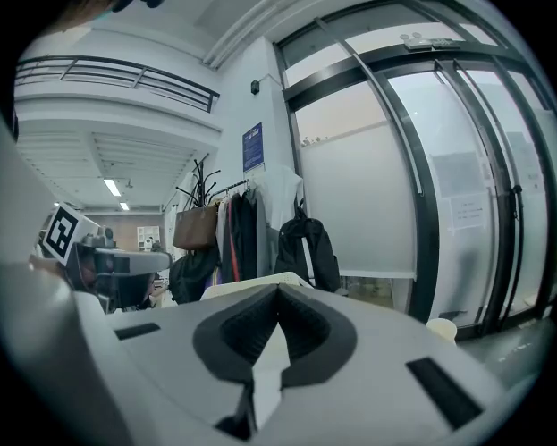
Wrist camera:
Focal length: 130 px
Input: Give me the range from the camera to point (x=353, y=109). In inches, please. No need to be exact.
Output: 36 inches
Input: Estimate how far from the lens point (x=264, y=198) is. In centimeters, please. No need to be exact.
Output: 87 centimeters
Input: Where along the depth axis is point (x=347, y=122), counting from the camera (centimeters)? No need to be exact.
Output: 97 centimeters
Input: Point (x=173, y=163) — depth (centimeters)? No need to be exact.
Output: 220 centimeters
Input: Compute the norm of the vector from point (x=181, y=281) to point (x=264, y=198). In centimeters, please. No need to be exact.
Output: 85 centimeters
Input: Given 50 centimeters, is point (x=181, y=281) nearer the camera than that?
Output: nope
